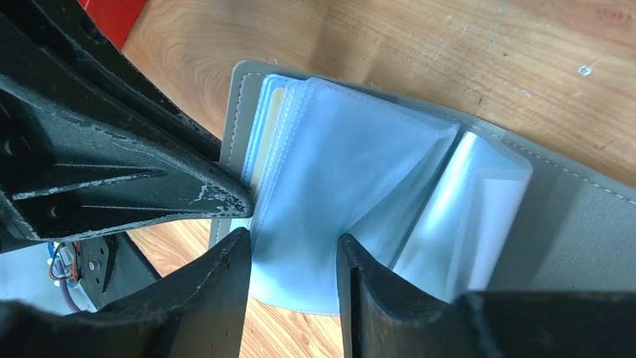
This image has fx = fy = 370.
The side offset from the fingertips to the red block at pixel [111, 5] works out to 12 cm to the left.
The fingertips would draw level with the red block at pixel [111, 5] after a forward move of 15 cm.
